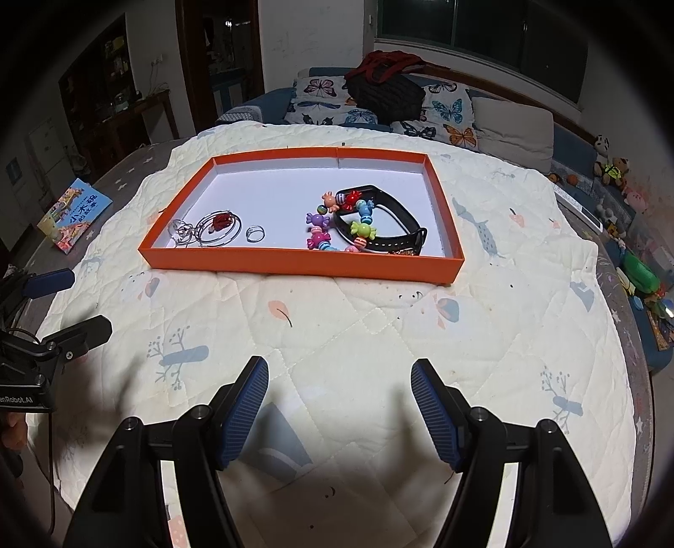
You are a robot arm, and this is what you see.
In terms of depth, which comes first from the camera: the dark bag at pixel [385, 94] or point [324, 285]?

point [324, 285]

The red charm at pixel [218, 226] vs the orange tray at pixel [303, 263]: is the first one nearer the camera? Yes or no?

no

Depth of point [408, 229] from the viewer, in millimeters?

228 millimeters

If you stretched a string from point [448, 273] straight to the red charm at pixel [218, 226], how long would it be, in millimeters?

225 millimeters

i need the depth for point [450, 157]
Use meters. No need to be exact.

0.36 meters

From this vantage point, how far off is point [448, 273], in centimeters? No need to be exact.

19 centimeters

